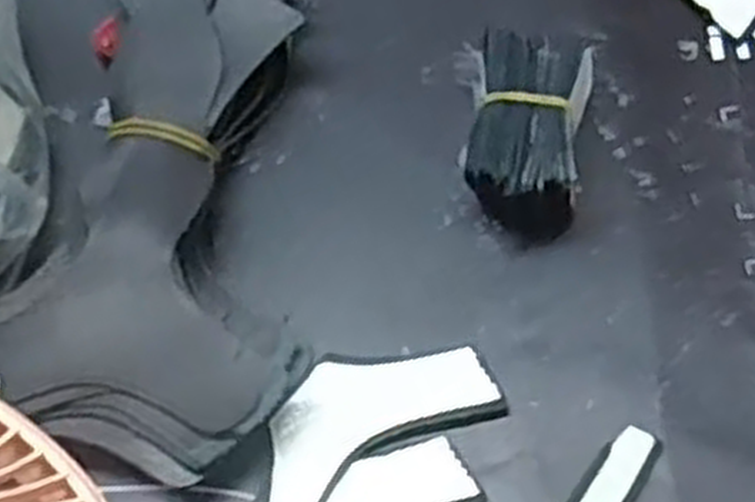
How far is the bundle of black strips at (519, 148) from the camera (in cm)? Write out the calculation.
Opposite edges: (543, 38), (519, 240)
Real span ≈ 7.8 cm
Apparent span = √((543 - 519)² + (240 - 38)²) = 203 px
Focal length ≈ 1090 px
Depth = focal length × real span / apparent span = 1090 × 7.8 / 203 = 41.9 cm
